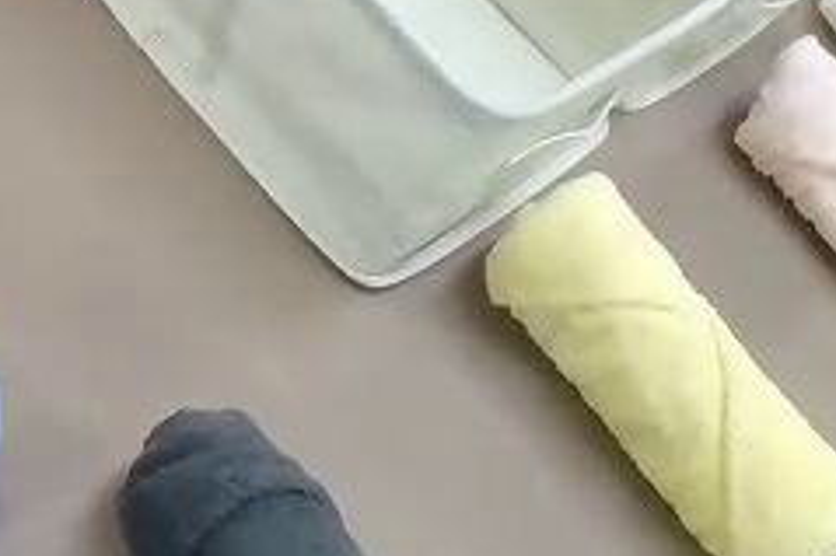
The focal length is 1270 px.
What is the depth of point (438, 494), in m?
0.578
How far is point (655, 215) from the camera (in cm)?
72.4
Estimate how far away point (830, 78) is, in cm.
74.8
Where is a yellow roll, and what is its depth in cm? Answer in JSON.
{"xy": [736, 459], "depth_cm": 58.9}
